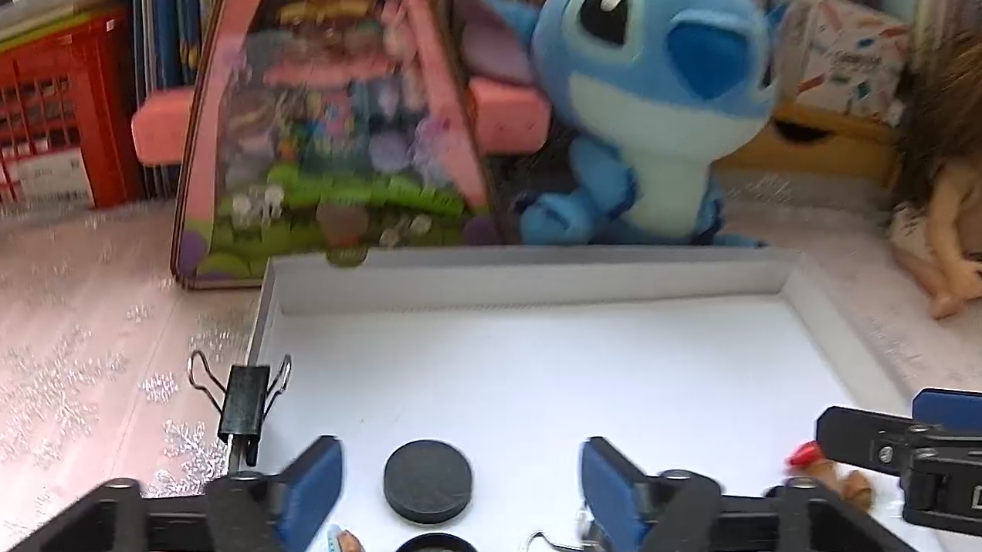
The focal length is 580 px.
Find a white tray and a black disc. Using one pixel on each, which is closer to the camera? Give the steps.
White tray: pixel (707, 363), depth ≈ 27.3 cm
Black disc: pixel (428, 478), depth ≈ 20.4 cm
Depths: 20.4 < 27.3
Answer: black disc
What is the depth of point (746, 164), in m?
0.398
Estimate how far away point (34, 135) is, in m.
0.300
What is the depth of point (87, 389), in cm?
22.5
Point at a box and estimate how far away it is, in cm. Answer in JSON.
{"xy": [840, 56], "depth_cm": 36.2}
